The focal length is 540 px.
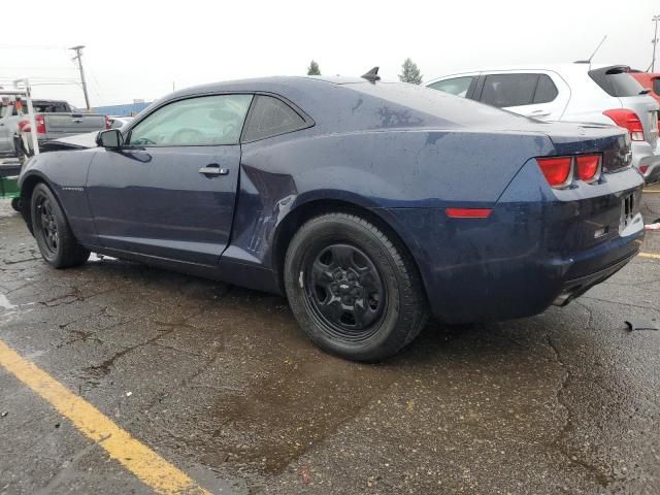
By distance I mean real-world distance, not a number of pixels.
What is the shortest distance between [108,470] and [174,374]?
73 cm

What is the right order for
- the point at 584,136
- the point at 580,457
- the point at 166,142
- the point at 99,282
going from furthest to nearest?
the point at 99,282 > the point at 166,142 > the point at 584,136 > the point at 580,457

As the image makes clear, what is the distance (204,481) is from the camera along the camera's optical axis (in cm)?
186

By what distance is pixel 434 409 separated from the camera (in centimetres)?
226

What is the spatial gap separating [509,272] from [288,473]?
116 centimetres

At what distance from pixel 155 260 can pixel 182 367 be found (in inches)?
44.1

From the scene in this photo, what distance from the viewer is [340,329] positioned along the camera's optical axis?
2.73 meters

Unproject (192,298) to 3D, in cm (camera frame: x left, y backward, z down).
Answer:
(96, -375, 36)

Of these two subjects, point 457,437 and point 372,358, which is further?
point 372,358

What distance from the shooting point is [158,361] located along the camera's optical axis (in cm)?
278

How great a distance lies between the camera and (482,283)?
227cm

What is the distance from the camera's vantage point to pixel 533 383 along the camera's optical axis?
8.02ft

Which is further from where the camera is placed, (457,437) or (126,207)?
(126,207)

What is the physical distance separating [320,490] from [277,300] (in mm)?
1934

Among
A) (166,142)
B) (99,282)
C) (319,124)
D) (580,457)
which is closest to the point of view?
(580,457)

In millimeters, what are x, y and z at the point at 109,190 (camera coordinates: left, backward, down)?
(1516, -3707, -394)

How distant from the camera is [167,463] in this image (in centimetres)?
195

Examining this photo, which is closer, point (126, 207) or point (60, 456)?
point (60, 456)

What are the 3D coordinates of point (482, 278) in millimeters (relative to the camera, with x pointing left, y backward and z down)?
(-638, -2260, 132)

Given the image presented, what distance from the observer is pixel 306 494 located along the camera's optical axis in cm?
178

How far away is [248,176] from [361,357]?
1130mm

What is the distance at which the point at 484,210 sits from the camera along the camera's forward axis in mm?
2172

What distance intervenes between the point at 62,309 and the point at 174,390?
5.11 ft
